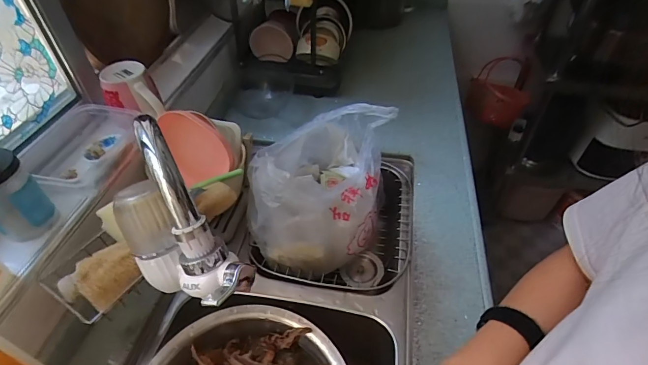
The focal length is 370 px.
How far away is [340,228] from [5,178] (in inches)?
18.28

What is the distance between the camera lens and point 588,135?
4.253 feet

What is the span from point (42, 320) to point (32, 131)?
0.934ft

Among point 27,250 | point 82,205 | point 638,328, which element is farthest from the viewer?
point 82,205

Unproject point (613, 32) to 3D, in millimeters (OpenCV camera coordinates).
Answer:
(800, -415, 1019)

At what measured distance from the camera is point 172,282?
37.1 cm

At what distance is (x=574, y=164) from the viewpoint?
4.597 feet

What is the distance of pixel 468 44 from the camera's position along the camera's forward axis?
4.332 feet

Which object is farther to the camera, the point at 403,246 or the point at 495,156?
the point at 495,156

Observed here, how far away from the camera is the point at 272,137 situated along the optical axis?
2.930ft

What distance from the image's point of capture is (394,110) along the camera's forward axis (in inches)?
27.63

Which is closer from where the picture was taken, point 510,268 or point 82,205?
point 82,205

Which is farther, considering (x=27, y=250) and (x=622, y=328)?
(x=27, y=250)

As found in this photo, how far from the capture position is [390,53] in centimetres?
124.6

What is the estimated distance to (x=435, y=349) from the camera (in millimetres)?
510

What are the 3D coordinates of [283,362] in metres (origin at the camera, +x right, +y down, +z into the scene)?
(-0.060, 0.269, 0.552)

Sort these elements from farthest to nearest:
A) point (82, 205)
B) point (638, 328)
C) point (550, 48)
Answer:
point (550, 48)
point (82, 205)
point (638, 328)

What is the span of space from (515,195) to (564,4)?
0.756 m

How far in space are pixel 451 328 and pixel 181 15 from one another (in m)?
0.877

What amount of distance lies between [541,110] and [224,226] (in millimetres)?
1078

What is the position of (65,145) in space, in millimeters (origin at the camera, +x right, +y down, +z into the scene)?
(-427, -61, 609)

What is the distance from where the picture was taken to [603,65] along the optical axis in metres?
1.040

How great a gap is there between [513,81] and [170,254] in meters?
1.491
